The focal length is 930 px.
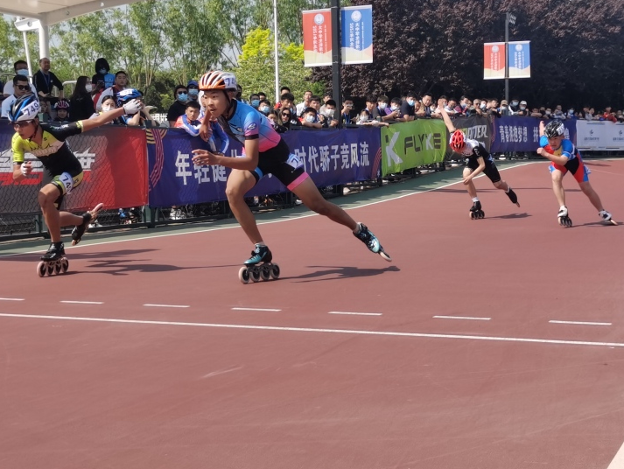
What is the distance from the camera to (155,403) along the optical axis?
17.7 feet

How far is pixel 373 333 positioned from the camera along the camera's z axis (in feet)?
23.6

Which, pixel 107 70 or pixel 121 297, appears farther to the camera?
pixel 107 70

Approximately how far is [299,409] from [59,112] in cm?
1205

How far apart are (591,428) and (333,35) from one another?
19.0m

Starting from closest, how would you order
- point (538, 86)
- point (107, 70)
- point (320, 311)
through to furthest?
point (320, 311), point (107, 70), point (538, 86)

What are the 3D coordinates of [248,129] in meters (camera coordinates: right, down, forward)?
(-0.64, -1.04, 9.25)

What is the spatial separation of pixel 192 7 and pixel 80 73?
10.2 metres

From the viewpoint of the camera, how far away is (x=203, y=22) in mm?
73196

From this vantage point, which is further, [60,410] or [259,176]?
[259,176]

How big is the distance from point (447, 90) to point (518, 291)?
49278mm

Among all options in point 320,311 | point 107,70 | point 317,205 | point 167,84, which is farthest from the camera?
point 167,84

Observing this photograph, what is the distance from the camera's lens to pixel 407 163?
85.8 ft

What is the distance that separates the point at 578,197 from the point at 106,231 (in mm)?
10920

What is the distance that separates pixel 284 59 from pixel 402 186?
4753cm

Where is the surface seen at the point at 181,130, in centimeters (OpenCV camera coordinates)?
(-234, -186, 1667)

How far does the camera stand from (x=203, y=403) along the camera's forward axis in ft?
17.6

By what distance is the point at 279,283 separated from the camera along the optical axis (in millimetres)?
9821

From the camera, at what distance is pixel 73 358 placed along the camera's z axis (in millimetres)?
6567

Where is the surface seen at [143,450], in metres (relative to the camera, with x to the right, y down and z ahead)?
(-0.83, 1.07, 4.60)

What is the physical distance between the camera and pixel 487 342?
6808 millimetres

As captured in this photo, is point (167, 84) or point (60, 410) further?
point (167, 84)

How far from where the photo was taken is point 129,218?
16102mm
